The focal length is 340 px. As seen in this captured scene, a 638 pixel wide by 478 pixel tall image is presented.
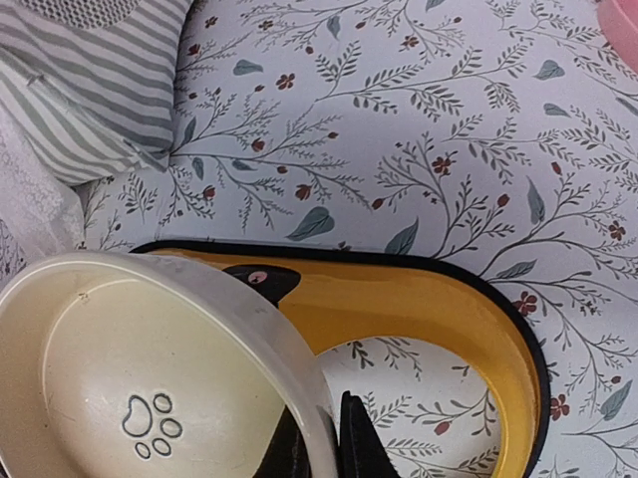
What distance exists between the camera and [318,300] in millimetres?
176

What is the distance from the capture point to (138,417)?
10.3 cm

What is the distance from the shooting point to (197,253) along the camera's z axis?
0.793ft

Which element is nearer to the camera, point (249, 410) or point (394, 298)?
point (249, 410)

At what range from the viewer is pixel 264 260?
0.229 m

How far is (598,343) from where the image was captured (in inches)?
6.48

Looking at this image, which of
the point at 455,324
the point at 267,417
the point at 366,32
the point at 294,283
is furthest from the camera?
the point at 366,32

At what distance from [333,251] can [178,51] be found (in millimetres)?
274

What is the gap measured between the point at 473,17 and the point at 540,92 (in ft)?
0.295

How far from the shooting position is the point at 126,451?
0.102 metres

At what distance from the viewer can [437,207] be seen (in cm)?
21.0

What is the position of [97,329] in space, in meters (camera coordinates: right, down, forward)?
(-0.082, 0.034, 0.103)

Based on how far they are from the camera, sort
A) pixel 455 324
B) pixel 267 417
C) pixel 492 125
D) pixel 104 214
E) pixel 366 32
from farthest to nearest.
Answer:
pixel 104 214, pixel 366 32, pixel 492 125, pixel 455 324, pixel 267 417

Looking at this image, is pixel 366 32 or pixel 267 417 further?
pixel 366 32

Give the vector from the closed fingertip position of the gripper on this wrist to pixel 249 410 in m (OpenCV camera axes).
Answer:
(-0.024, 0.004, 0.006)

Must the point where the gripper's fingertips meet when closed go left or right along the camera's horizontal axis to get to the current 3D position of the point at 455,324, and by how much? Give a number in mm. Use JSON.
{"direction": "right", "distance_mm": 66}

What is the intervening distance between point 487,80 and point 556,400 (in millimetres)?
232

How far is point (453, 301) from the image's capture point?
0.174 metres

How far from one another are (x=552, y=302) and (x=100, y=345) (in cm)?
24.2

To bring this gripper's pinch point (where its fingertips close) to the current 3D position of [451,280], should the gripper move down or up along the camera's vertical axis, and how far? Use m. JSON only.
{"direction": "up", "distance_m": 0.026}

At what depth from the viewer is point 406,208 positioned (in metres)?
0.215

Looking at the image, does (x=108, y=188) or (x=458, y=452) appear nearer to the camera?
(x=458, y=452)

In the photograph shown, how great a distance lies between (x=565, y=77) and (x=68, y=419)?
0.378m

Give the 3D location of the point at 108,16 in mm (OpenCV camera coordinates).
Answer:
(-175, -182, 201)

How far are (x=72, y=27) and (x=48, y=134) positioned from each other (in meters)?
0.085

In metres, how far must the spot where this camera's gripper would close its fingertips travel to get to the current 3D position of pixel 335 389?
0.118

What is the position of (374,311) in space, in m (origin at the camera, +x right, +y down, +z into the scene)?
(0.027, 0.038, 0.169)
